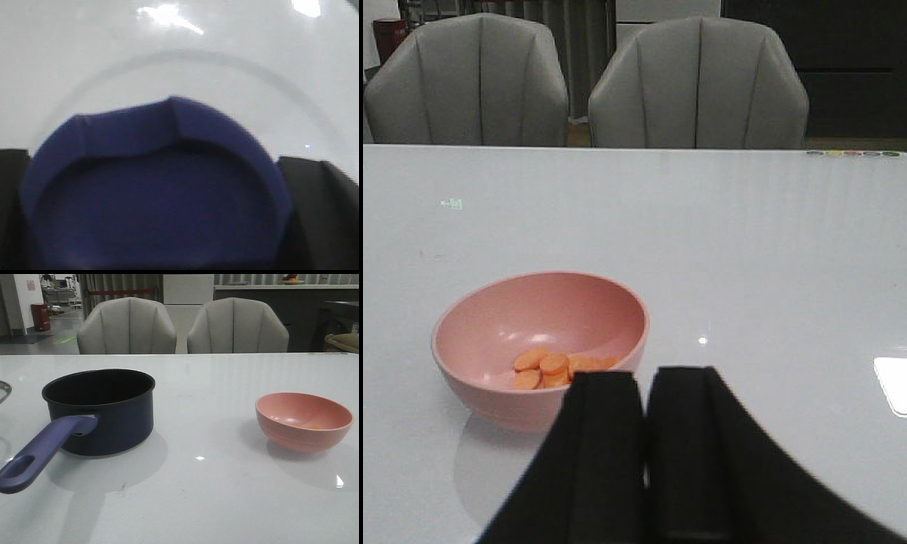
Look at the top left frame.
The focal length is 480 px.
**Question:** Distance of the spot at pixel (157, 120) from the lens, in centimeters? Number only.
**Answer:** 9.1

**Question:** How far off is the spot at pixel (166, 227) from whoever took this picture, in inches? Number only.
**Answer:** 3.5

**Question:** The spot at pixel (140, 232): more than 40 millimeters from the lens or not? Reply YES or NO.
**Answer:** YES

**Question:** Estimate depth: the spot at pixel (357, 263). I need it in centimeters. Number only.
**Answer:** 8.5

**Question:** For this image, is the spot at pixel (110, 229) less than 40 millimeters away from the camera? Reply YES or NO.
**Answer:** NO

